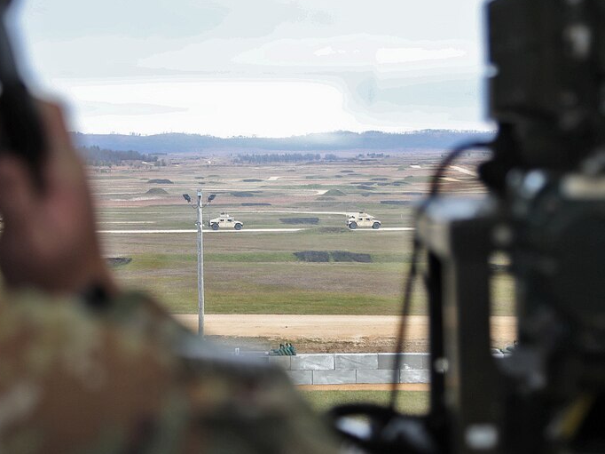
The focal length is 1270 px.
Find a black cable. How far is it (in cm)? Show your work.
Pixel: (415, 256)
Edges: (391, 408), (452, 149)
Span in pixels = √((452 − 391)² + (408 − 149)²) = 266 px
Real span ≈ 28.8 cm
Distance from the camera = focal length × real span / span in pixels = 1270 × 28.8 / 266 = 137.5 cm
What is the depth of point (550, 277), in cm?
128.7
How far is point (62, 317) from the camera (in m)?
1.20
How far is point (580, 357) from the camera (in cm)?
128.5
